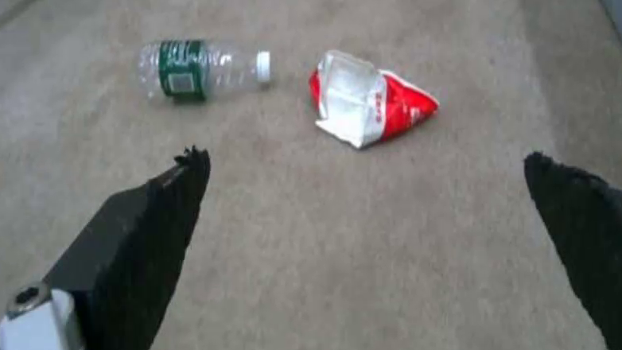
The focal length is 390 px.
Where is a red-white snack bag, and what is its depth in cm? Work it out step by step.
Location: (367, 106)
Edges: (310, 78), (409, 127)
Span in pixels = √((409 - 310)² + (127 - 78)²) = 110 px
Real span ≈ 13.7 cm
Depth = focal length × real span / span in pixels = 390 × 13.7 / 110 = 48.6 cm
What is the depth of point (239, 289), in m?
0.363
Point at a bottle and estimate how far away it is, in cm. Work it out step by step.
Location: (189, 68)
Edges: (137, 69), (270, 69)
Span in pixels = 270 - 137 = 133 px
Real span ≈ 17.6 cm
Depth = focal length × real span / span in pixels = 390 × 17.6 / 133 = 51.6 cm
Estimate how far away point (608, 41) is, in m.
0.572
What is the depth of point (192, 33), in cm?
67.7
